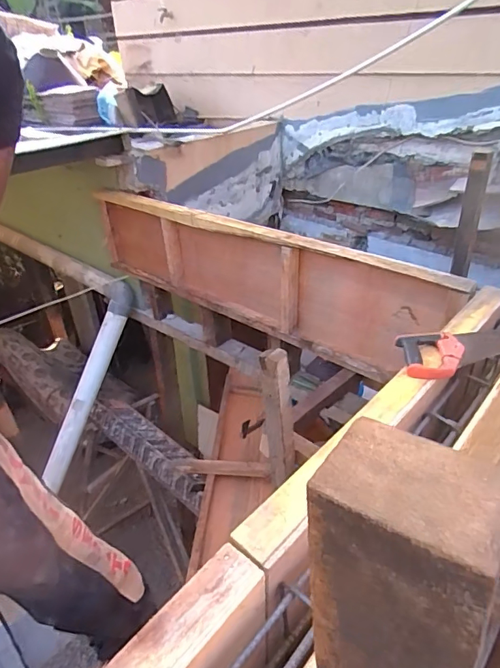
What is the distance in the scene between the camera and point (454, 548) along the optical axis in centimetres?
14.4

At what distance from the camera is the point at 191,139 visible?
212.8cm

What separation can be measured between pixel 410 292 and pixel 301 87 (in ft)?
4.744

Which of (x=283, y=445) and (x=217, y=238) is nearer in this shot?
(x=283, y=445)

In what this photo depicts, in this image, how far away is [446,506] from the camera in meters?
0.158

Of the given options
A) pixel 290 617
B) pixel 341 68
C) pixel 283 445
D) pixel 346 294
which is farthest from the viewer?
pixel 341 68

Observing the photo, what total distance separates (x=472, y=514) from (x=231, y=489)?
2124 millimetres

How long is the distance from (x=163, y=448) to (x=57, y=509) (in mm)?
1828

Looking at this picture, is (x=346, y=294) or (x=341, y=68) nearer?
(x=346, y=294)

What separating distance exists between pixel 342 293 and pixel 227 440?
4.134 ft

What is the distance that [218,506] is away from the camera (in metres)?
2.135

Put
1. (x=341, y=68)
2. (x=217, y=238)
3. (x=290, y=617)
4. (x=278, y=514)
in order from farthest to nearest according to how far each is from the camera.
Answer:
(x=341, y=68) > (x=217, y=238) > (x=290, y=617) > (x=278, y=514)

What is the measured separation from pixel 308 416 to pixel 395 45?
1361 mm

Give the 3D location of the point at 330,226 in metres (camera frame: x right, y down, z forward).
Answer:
(0.448, -0.596, 2.534)

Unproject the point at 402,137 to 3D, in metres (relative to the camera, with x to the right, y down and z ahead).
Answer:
(0.686, -0.882, 2.053)

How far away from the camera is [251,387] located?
2.477m

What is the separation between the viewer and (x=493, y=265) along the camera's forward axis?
204.9 cm

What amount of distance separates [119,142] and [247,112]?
924mm

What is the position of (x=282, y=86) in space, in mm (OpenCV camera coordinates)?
(167, -1251, 2311)

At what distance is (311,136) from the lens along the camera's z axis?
232.9 centimetres

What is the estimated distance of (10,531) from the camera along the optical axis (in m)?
0.559

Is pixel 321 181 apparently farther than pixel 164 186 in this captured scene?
Yes

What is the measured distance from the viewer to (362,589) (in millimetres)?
178
